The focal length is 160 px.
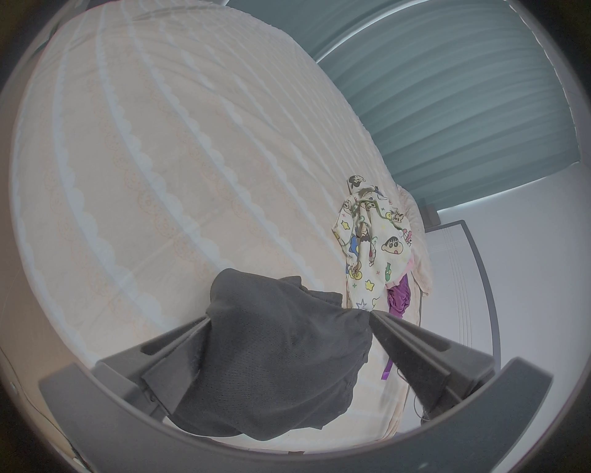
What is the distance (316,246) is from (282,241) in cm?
6.7

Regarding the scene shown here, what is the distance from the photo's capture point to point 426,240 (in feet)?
3.494

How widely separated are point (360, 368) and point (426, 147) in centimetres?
161.4

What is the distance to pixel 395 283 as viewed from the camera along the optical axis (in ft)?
1.134

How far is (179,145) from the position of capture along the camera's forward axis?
140 mm

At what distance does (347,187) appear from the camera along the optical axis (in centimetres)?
40.0

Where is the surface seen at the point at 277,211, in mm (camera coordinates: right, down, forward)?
(-24, -34, 217)

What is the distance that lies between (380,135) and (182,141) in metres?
1.548

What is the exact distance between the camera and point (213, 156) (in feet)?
0.550

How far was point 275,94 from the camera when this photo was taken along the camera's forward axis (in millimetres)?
290

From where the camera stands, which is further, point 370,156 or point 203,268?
point 370,156

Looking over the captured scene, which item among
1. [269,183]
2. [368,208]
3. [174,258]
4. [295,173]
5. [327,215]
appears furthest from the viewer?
[368,208]

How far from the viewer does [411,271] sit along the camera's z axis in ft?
2.435

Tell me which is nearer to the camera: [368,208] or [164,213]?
[164,213]

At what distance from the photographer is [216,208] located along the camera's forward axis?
0.526 ft

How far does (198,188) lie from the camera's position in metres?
0.150

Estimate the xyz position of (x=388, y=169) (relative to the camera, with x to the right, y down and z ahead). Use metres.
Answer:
(0.897, -0.634, 1.318)

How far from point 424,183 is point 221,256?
5.836 ft

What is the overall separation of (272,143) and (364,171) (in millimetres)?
445

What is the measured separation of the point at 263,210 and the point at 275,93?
0.312 meters

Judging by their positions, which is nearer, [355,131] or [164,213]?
[164,213]

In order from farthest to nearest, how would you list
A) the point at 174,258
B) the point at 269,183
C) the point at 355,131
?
the point at 355,131 → the point at 269,183 → the point at 174,258

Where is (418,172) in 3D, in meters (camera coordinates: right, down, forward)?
(1.148, -0.590, 1.190)
